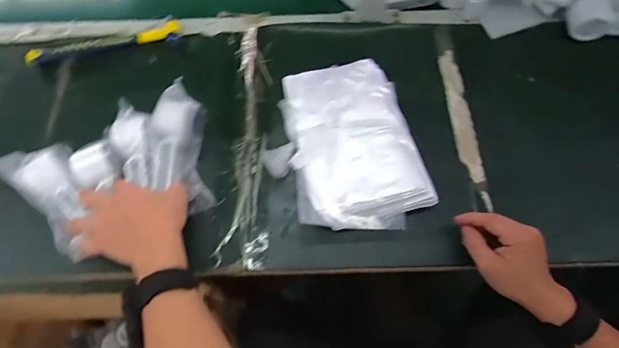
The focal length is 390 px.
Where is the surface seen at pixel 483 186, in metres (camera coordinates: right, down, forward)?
(0.240, 0.018, 0.535)

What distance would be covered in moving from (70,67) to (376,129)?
49.9 cm

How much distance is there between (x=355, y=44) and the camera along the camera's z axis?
628 millimetres

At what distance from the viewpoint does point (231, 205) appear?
0.52 m

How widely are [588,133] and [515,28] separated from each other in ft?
0.77

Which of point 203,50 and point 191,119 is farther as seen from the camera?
point 203,50

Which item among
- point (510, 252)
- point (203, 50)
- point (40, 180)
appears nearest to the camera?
point (510, 252)

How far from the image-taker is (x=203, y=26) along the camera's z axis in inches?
25.47

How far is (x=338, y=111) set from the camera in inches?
20.63

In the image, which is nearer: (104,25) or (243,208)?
(243,208)

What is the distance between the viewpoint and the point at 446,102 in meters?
0.58

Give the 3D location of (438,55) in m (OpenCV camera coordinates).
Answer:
(0.208, -0.190, 0.625)

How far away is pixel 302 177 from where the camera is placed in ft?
1.60

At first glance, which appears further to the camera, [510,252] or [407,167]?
[407,167]

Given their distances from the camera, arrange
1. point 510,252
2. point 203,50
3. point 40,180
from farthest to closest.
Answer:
1. point 203,50
2. point 40,180
3. point 510,252

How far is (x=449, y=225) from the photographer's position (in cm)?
50.5

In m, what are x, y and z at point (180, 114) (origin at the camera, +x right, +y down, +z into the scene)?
(-0.171, -0.079, 0.514)

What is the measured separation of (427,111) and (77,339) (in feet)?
2.92

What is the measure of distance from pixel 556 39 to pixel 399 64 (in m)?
0.28

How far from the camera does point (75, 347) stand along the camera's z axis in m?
0.88

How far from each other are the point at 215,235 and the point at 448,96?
39.6cm

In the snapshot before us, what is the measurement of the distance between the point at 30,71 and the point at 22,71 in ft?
0.04

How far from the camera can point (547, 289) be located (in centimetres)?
42.1
